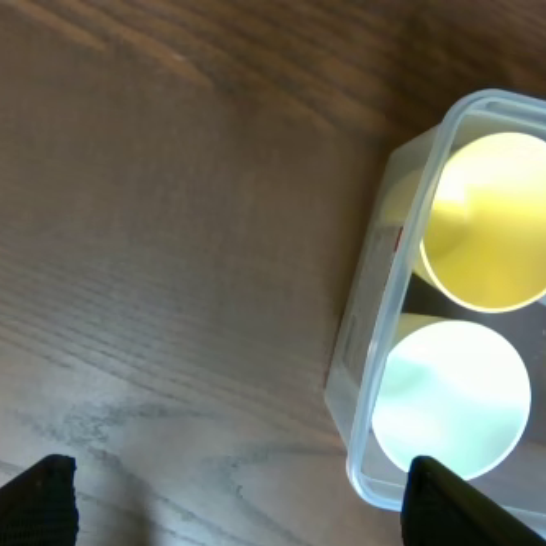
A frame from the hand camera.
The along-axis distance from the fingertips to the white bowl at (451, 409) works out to 13 cm.
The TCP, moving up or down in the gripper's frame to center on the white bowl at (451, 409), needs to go 8 cm down.
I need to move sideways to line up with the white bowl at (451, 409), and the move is 10 cm right.
